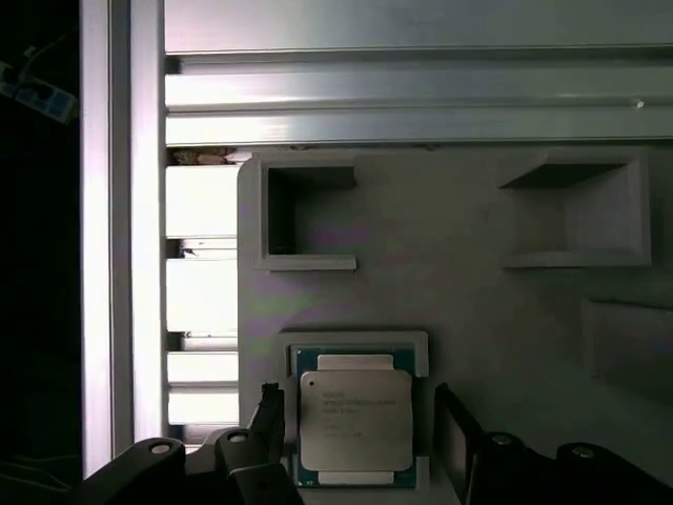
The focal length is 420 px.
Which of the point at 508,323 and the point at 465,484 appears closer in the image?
the point at 465,484

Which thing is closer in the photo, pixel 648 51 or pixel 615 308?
pixel 615 308

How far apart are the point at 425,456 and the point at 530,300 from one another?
0.07 meters

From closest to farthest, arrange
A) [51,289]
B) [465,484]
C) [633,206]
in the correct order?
[465,484]
[633,206]
[51,289]

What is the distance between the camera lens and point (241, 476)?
0.09 m

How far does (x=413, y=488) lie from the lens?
0.529ft

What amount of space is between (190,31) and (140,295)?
0.384 ft

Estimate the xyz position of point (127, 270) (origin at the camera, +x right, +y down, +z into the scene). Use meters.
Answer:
(-0.090, 0.005, 0.181)

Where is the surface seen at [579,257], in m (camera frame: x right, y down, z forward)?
(0.078, -0.001, 0.132)

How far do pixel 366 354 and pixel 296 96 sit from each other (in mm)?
112

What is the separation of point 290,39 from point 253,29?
1.7 centimetres

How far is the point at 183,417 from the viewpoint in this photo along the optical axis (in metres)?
0.18

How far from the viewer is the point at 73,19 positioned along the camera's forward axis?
99.0 centimetres

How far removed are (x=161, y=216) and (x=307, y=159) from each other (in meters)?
0.08

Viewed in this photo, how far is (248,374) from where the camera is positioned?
0.561ft

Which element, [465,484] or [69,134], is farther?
[69,134]

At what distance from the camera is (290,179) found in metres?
0.15

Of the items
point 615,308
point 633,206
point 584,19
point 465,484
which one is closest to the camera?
point 465,484

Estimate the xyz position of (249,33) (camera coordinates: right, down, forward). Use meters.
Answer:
(-0.037, -0.099, 0.179)

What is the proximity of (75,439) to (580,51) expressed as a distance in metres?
1.21

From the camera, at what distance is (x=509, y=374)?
16.9cm

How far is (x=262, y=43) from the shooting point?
179mm

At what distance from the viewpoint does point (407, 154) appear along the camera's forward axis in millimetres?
172
